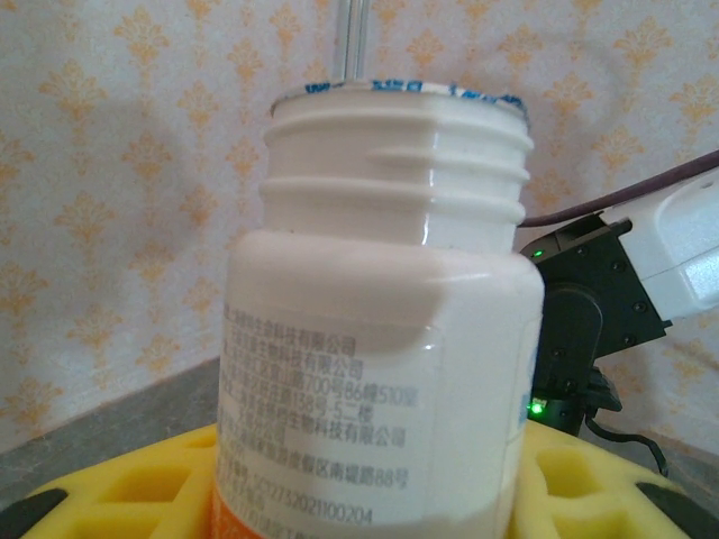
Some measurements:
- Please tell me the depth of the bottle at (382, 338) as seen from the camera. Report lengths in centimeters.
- Close to 5.1 cm.
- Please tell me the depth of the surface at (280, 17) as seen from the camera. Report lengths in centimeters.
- Close to 61.0 cm.
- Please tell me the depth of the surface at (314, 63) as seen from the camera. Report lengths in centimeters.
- Close to 68.5 cm.
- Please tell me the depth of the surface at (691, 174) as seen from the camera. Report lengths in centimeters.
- Close to 22.5 cm.
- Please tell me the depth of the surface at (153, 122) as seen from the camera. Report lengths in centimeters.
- Close to 49.7 cm.
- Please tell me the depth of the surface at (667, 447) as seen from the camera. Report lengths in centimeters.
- Close to 55.6 cm.
